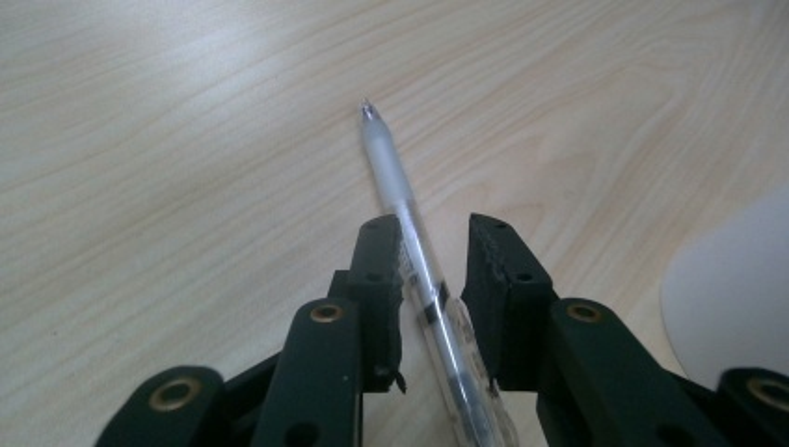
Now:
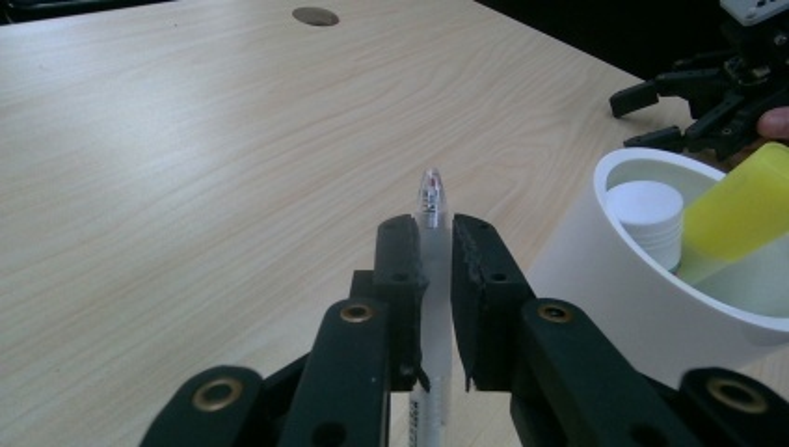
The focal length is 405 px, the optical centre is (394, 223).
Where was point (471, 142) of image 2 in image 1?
[606, 32]
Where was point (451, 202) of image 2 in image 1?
[582, 115]
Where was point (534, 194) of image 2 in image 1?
[701, 109]
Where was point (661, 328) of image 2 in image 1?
out of view
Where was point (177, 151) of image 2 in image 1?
[211, 35]
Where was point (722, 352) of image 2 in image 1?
out of view
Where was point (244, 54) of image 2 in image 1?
out of view
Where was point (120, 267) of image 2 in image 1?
[136, 191]
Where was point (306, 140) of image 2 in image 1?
[379, 23]
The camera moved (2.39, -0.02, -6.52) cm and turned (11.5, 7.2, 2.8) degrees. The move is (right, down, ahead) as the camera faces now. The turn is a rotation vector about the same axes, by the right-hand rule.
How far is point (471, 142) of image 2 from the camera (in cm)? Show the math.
In image 1: (606, 32)
Lens distortion: small
With the camera's turn undone = (606, 32) rotated by (-11.5, -7.2, -2.8) degrees = (527, 123)
Parallax in x = 527 − 471 = 56 px
Pixels from centre = 527 − 394 = 133 px
Depth = (focal length × move right − pixels from centre × move ahead) ÷ parallax = (405 × 2.39 − 133 × (-6.52)) ÷ 56 = (967.95 − (-867.16)) ÷ 56 = 1835.11 ÷ 56 = 32.8 cm
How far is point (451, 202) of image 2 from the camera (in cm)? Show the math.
In image 1: (582, 115)
Lens distortion: small
With the camera's turn undone = (582, 115) rotated by (-11.5, -7.2, -2.8) degrees = (515, 195)
Parallax in x = 515 − 451 = 64 px
Pixels from centre = 515 − 394 = 121 px
Depth = (focal length × move right − pixels from centre × move ahead) ÷ parallax = (405 × 2.39 − 121 × (-6.52)) ÷ 64 = (967.95 − (-788.92)) ÷ 64 = 1756.87 ÷ 64 = 27.5 cm
